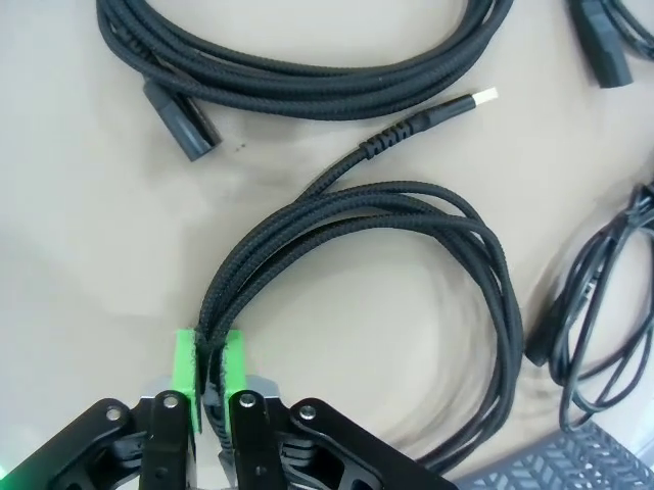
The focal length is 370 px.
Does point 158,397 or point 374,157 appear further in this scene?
point 374,157

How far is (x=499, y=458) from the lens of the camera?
0.16 m

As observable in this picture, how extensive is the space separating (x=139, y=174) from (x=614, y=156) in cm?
18.2

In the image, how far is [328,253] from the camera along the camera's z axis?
137 mm

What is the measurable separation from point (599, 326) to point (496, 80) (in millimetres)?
110

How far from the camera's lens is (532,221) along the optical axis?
0.407 feet

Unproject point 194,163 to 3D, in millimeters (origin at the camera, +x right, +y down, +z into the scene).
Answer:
(-46, -34, 128)

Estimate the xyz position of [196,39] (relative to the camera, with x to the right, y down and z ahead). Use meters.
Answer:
(-0.042, -0.073, 0.106)

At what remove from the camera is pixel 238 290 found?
128mm

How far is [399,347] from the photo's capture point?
15.0cm

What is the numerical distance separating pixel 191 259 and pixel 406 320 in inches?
3.46

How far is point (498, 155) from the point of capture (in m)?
0.12

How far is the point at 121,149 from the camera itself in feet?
0.40

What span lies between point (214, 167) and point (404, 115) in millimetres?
71

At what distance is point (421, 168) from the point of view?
0.13 metres

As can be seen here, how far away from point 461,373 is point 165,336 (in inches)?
5.04

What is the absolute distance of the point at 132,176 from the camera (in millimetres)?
126

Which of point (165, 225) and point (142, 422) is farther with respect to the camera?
point (165, 225)

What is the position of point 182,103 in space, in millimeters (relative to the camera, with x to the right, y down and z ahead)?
(-47, -52, 113)

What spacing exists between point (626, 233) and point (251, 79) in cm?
15.0
